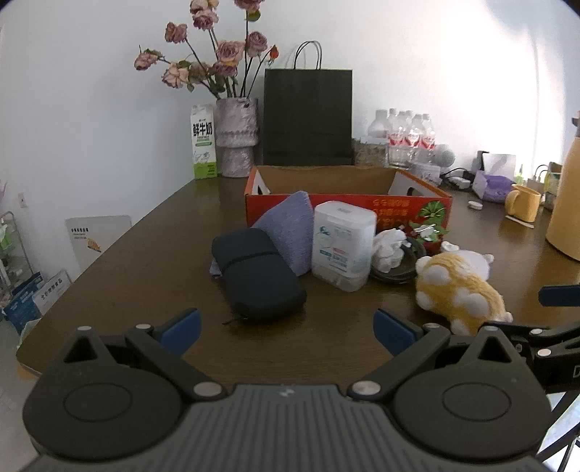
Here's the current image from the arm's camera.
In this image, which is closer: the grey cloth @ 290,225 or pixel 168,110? The grey cloth @ 290,225
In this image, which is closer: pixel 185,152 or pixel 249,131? Pixel 249,131
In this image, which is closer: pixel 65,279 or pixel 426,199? Pixel 426,199
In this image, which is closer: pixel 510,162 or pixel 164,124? Pixel 510,162
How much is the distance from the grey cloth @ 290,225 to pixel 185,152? 0.708 meters
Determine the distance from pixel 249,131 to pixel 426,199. 0.541 meters
